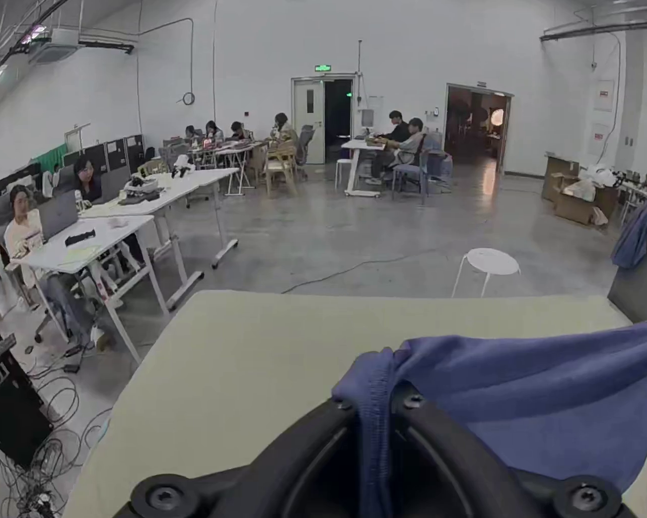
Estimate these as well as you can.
<question>From the camera, how far is the spot at pixel <307, 234> (feet)? Number only.</question>
<answer>9.8</answer>
<question>What distance separates the spot at pixel <183, 97> from the camera (feet)? Number only.</question>
<answer>19.9</answer>
<question>Can you see whether the spot at pixel <324, 267> or the spot at pixel <437, 81> is farther from the camera?</question>
<answer>spot at pixel <437, 81></answer>
<question>Tell me how far into the scene the spot at pixel <449, 214> sits, measured from the camera. Give it in feet. Number only.</question>
<answer>11.4</answer>
<question>which is deeper the spot at pixel <404, 116> or the spot at pixel <227, 267></question>
<answer>spot at pixel <404, 116></answer>
<question>The spot at pixel <183, 97> is how far from the spot at pixel <307, 234> (feet)? Number only.</question>
<answer>19.7</answer>
